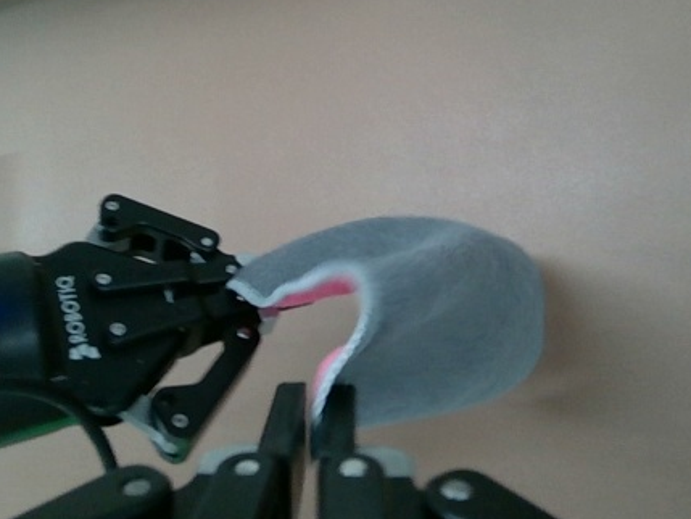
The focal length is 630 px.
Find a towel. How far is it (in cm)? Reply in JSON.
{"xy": [451, 321], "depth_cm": 18.9}
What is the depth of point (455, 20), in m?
0.553
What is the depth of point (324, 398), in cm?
15.0
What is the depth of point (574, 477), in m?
0.473
